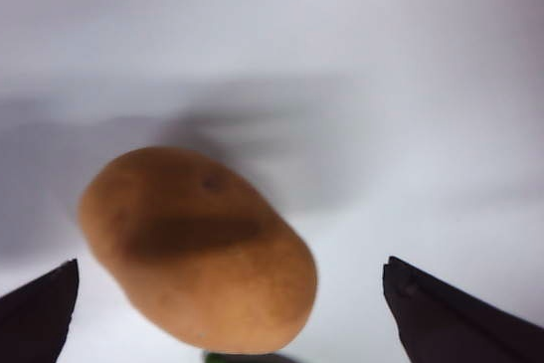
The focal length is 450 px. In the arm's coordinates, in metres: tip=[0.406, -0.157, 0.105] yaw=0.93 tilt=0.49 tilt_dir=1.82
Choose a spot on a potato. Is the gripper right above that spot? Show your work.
Potato: at (200, 252)
Going straight down, the gripper lands at: (221, 267)
Gap right in the image ≈ -0.007 m
Gap up in the image ≈ 0.005 m
Image right, in the arm's axes = (cos(yaw), sin(yaw)) = (cos(0.93), sin(0.93)) = (0.598, 0.802)
Image up, in the arm's axes = (-sin(yaw), cos(yaw)) = (-0.802, 0.598)
Move = gap right · image right + gap up · image up = -0.007 · (0.598, 0.802) + 0.005 · (-0.802, 0.598) = (-0.008, -0.003) m
Target = tip + move = (0.406, -0.157) + (-0.008, -0.003) = (0.398, -0.160) m
Distance to move = √((-0.008)² + (-0.003)²) = 0.009 m
Lined up (within 0.02 m)? 0.009 < 0.02, so yes
